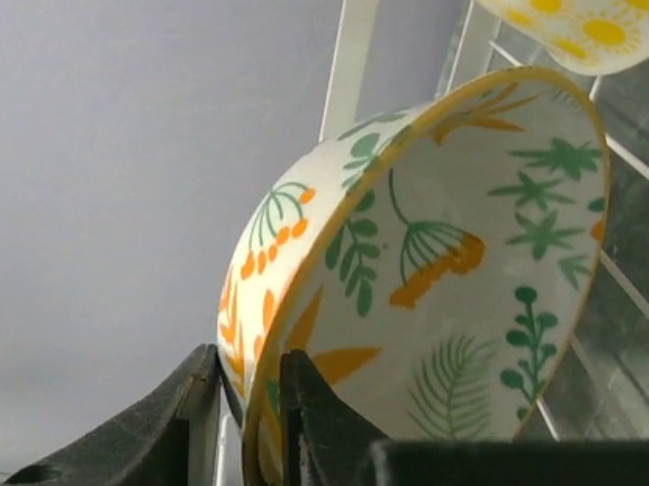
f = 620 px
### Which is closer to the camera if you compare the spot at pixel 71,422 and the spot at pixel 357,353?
That would be the spot at pixel 357,353.

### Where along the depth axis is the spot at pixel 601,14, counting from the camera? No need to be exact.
It's roughly 6 inches from the lens.

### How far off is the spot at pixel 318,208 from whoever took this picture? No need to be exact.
5 inches, roughly.

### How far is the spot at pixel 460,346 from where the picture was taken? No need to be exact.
Maybe 8 inches.

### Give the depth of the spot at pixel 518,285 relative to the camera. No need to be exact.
Looks like 8 inches.

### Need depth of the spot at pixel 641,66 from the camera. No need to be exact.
I'd estimate 9 inches.

